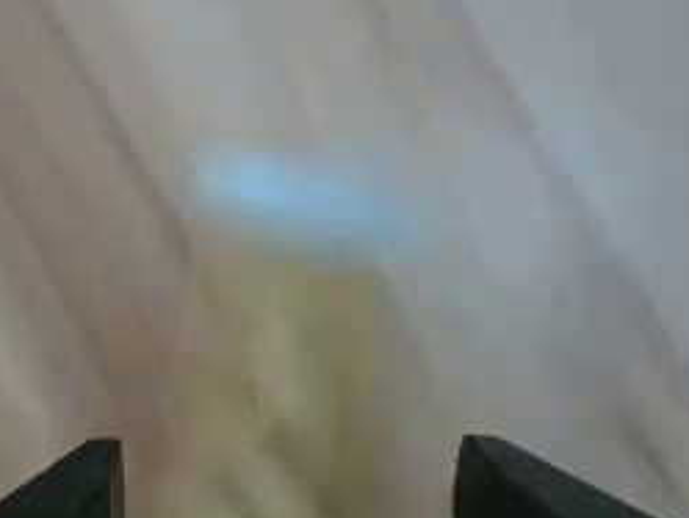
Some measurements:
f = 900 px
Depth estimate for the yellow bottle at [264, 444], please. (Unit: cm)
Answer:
That's 13.5 centimetres.
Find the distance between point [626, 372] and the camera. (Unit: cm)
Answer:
13.5 centimetres or so.
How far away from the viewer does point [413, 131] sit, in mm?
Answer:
Estimated at 140 millimetres.
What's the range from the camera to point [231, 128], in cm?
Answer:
Around 14.0 centimetres.
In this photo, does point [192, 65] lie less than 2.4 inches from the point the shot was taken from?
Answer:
No.
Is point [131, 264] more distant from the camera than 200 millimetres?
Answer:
No.
